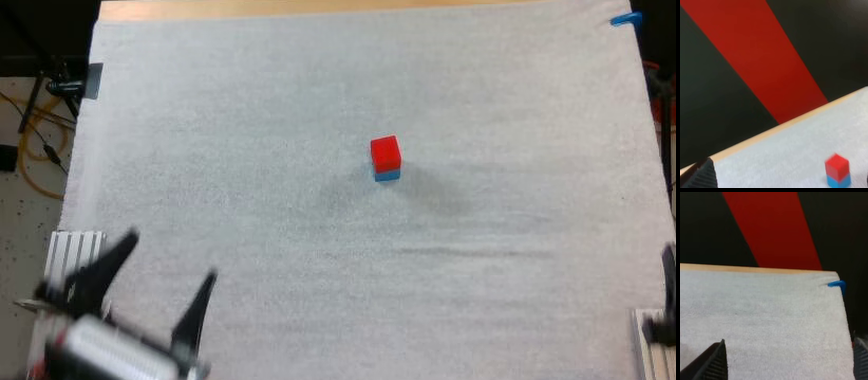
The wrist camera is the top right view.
| the red cube @ [837, 165] real width | 5.7 centimetres |
| the blue cube @ [845, 181] camera range | 54.9 centimetres |
